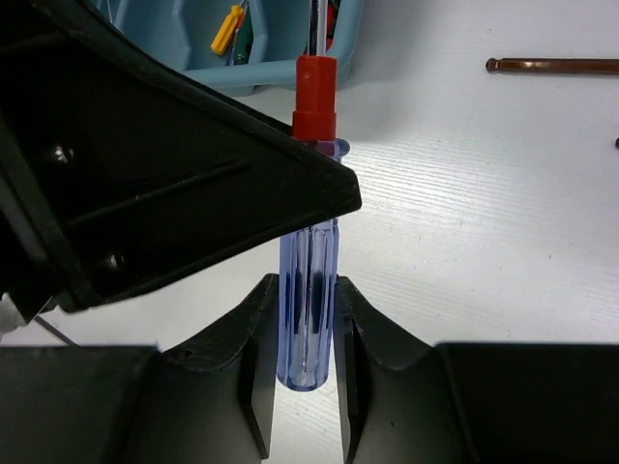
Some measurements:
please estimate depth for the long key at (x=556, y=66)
About 30.8cm
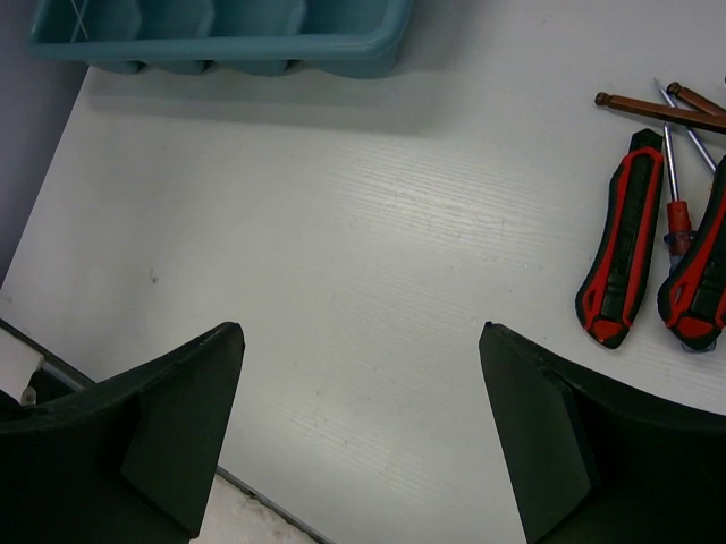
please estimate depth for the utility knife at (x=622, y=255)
About 30.9cm
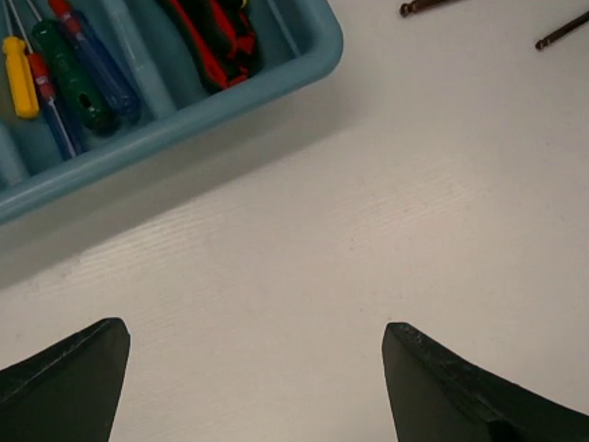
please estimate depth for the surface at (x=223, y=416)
About 42.7cm
